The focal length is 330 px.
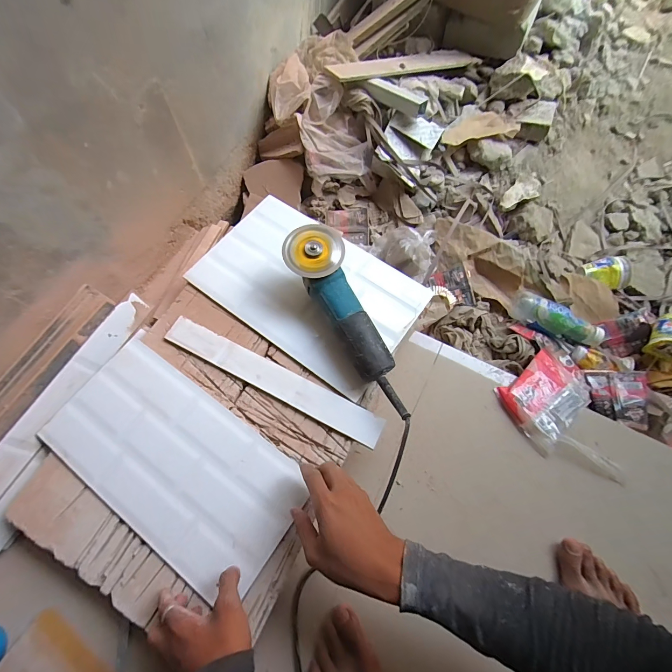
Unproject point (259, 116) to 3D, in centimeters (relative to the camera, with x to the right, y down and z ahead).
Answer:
(-17.7, -50.9, 76.3)

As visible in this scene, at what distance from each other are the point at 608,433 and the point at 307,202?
0.767 meters

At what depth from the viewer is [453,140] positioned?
2.477 feet

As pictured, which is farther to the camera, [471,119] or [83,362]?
[471,119]

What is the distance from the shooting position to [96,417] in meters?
0.507

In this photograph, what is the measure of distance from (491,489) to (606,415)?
0.284m

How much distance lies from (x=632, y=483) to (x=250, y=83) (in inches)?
41.15

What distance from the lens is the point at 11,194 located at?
1.374 feet

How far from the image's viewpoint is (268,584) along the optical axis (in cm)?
44.1

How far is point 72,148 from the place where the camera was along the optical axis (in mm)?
461

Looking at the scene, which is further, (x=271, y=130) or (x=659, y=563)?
(x=271, y=130)

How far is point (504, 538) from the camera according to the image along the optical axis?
519 millimetres

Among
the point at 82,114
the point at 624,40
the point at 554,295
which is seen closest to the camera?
the point at 82,114

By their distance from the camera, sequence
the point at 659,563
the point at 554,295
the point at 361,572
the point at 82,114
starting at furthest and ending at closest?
the point at 554,295
the point at 659,563
the point at 82,114
the point at 361,572

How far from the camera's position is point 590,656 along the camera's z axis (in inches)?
10.92

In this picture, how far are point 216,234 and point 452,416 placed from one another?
2.018ft

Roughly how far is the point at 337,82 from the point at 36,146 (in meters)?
0.567

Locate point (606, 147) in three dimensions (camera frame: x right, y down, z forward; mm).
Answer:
(662, -461, 808)

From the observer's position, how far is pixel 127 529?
1.500ft

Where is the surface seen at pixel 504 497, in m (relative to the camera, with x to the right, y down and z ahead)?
(0.279, 0.269, 0.548)

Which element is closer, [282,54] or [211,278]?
[211,278]

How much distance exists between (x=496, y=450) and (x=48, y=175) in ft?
2.628

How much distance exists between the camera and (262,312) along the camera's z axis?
1.930 feet
